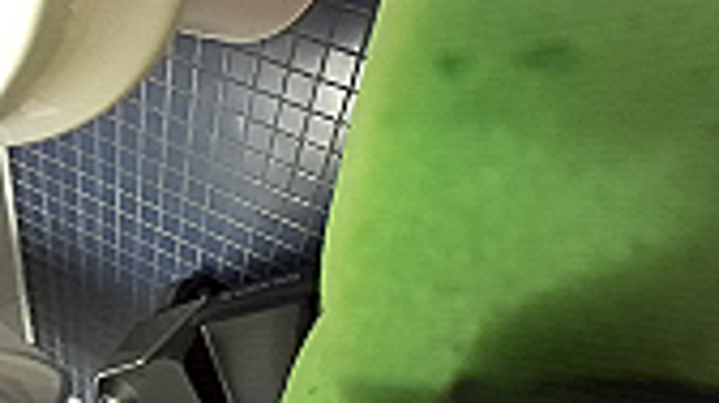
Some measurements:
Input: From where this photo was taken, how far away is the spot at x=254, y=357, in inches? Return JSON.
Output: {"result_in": 19.8}
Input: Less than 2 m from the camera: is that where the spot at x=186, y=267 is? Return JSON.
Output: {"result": true}
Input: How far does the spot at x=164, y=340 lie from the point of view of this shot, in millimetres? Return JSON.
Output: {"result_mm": 547}
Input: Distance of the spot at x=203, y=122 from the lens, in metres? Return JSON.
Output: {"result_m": 0.655}
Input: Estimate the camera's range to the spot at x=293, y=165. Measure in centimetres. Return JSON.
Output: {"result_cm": 63.6}
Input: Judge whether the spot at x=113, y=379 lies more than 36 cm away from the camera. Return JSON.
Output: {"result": true}
